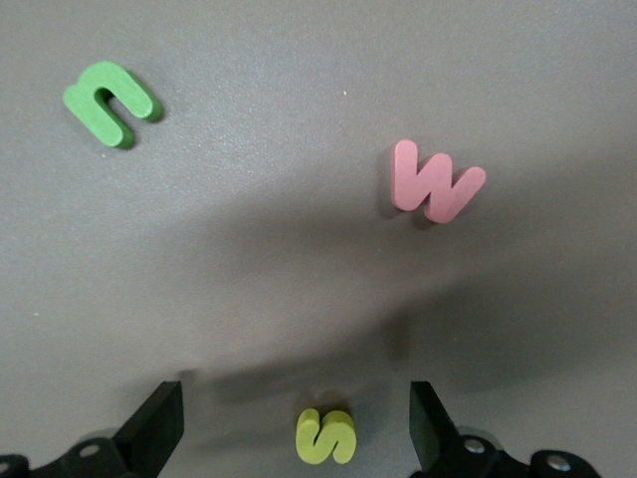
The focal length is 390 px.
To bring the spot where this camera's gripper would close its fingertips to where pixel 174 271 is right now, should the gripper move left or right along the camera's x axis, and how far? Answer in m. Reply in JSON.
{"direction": "left", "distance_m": 0.046}

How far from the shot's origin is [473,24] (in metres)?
0.14

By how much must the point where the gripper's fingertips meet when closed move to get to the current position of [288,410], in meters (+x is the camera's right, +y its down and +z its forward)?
(-0.003, 0.007, -0.006)

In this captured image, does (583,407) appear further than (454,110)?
Yes

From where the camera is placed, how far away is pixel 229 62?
137mm

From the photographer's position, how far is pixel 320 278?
150 millimetres

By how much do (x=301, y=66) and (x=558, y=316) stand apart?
14.3cm

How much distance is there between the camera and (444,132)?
0.14 metres

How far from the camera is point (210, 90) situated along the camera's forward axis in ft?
0.45

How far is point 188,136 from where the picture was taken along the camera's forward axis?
140 mm

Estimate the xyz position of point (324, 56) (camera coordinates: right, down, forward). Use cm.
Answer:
(0.1, -6.7, 13.8)

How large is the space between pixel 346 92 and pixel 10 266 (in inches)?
5.56

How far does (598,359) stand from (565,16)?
0.451ft

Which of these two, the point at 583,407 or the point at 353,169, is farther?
the point at 583,407

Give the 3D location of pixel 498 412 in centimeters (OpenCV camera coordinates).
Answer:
(7.5, 7.2, 16.3)

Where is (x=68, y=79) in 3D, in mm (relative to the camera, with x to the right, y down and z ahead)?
(-89, -58, 135)

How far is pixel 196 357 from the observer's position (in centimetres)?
15.2

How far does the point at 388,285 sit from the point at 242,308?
5.8 cm

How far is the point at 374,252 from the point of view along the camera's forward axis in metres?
0.15

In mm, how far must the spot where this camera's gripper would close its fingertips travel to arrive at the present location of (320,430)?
19

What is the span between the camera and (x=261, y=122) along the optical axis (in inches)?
5.52

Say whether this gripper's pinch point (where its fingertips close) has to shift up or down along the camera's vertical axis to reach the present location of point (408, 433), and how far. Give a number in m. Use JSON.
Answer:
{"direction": "down", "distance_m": 0.019}

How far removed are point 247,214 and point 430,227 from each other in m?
0.07

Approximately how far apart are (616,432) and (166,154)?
221 mm
